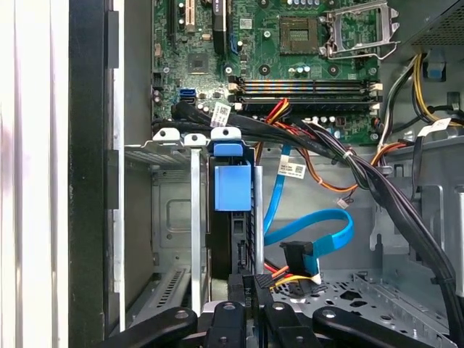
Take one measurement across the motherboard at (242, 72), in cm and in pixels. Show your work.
True span ≈ 24.2 cm
Endpoints: (152, 72), (378, 72)
Span in the image = 378 - 152 = 226 px
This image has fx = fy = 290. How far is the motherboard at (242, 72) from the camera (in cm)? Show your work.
Depth = focal length * true span / span in the image = 290 * 24.2 / 226 = 31.1 cm
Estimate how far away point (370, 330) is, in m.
0.099
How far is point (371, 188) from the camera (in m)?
0.237
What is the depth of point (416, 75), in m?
0.293
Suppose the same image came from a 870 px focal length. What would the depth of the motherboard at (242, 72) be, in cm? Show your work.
Depth = focal length * true span / span in the image = 870 * 24.2 / 226 = 93.2 cm
